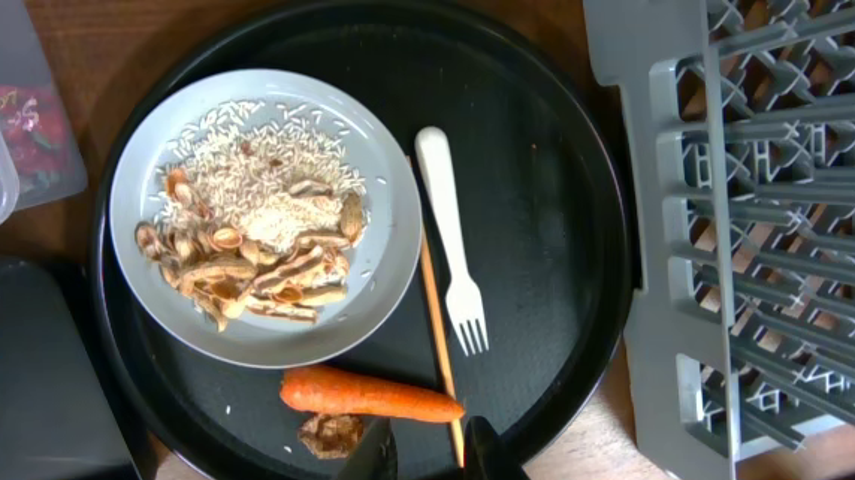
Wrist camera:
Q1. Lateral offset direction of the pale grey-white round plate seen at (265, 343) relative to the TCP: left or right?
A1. left

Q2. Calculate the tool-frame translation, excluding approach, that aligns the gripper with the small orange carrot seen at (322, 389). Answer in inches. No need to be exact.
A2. left by 3 and down by 5

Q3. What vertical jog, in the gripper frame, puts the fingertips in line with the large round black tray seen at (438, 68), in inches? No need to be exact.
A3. up by 2

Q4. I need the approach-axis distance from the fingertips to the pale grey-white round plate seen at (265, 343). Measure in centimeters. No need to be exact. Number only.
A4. 20

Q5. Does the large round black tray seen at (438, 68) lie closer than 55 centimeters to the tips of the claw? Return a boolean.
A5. true

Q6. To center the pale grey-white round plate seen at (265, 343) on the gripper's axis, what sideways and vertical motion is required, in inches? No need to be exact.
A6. left by 4 and down by 5

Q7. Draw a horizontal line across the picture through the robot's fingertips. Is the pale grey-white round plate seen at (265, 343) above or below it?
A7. above

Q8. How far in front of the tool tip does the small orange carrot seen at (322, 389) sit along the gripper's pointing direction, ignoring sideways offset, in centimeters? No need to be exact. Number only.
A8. 18

